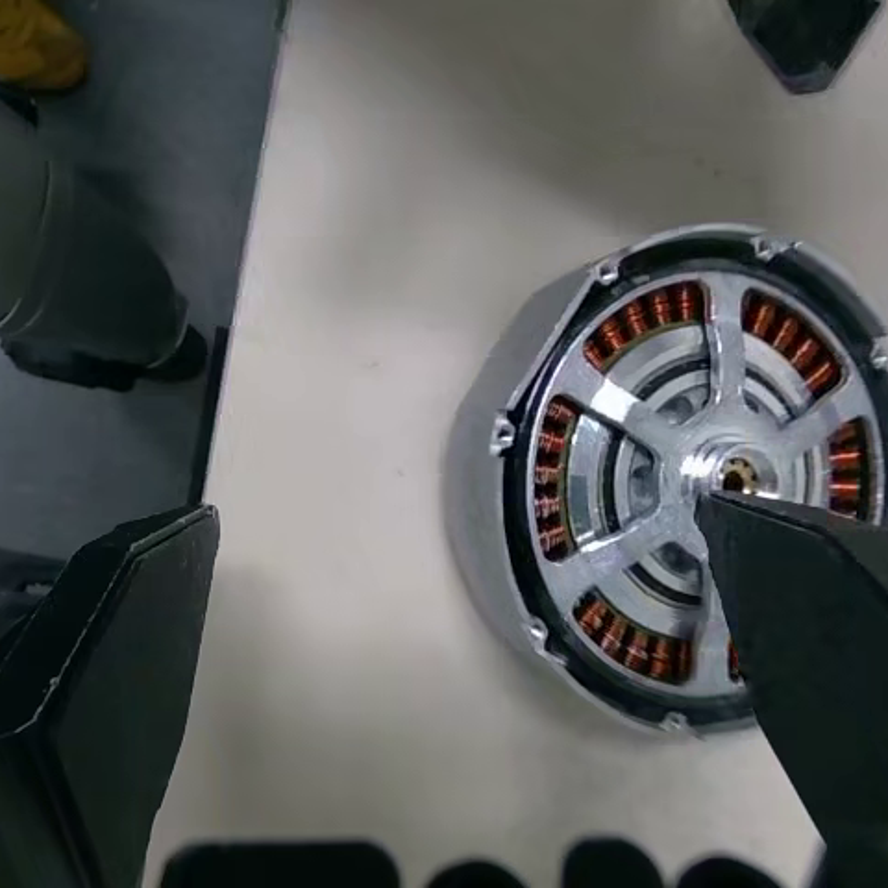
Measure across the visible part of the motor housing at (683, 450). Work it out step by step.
True span ≈ 8.9 cm
Endpoints: (530, 661), (826, 257)
Span in the image = √((826 − 530)² + (661 − 257)²) = 501 px
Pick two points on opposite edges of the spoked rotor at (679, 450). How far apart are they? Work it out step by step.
True span ≈ 8.7 cm
Endpoints: (540, 658), (814, 250)
Span in the image = √((814 − 540)² + (658 − 250)²) = 491 px
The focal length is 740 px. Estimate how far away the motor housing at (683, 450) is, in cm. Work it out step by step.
Depth = focal length × true span ÷ span in the image = 740 × 8.9 ÷ 501 = 13.1 cm
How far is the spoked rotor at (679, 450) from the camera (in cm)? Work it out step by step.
Depth = focal length × true span ÷ span in the image = 740 × 8.7 ÷ 491 = 13.1 cm
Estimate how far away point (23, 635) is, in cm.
6.6
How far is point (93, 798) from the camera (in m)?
0.06
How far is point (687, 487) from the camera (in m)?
0.13
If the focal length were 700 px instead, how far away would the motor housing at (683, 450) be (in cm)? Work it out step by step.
Depth = focal length × true span ÷ span in the image = 700 × 8.9 ÷ 501 = 12.4 cm
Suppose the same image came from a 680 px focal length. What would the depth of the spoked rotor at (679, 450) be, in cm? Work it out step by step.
Depth = focal length × true span ÷ span in the image = 680 × 8.7 ÷ 491 = 12.0 cm
